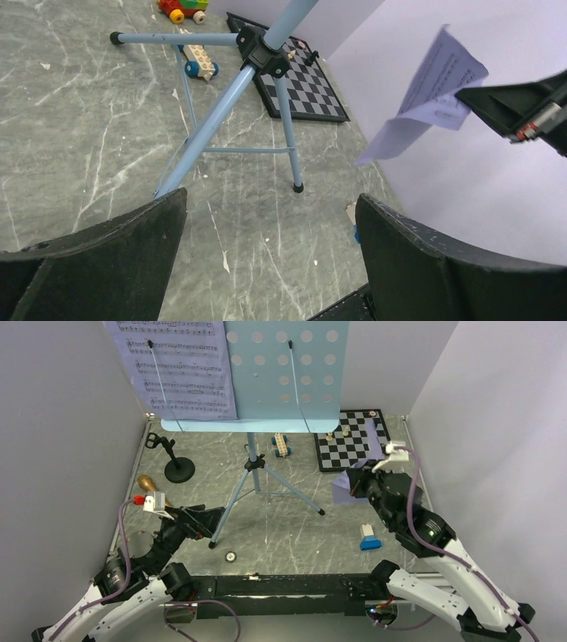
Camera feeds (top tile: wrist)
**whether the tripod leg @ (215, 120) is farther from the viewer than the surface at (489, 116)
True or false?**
false

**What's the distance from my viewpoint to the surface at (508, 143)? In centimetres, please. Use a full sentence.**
Measured from the camera, the surface at (508, 143) is 68 cm away.

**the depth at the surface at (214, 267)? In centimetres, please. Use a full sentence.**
The range from the camera to the surface at (214, 267) is 39 cm.

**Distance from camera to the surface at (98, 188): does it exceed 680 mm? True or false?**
false

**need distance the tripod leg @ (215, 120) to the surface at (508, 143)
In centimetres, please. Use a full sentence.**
Measured point to point, the tripod leg @ (215, 120) and the surface at (508, 143) are 72 cm apart.

